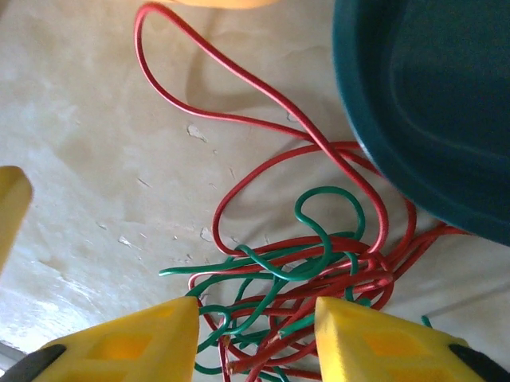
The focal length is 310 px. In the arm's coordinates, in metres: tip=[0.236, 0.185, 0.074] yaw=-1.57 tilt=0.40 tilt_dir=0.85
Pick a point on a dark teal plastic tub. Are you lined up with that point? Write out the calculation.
Dark teal plastic tub: pixel (422, 65)
Going straight down, the gripper lands at: (287, 257)
Offset right in the picture ~ 0.049 m
Offset up in the picture ~ 0.079 m
Picture right, in the arm's axes = (cos(yaw), sin(yaw)) = (cos(-1.57), sin(-1.57)) = (0.001, -1.000)
Picture up, in the arm's axes = (-sin(yaw), cos(yaw)) = (1.000, 0.001)
Move = offset right * picture right + offset up * picture up = 0.049 * (0.001, -1.000) + 0.079 * (1.000, 0.001) = (0.079, -0.049) m
New position = tip + move = (0.236, 0.185) + (0.079, -0.049) = (0.315, 0.136) m
Length of the move = sqrt(0.079**2 + (-0.049)**2) = 0.093 m
Lined up (within 0.02 m)? 0.093 >= 0.02, so no
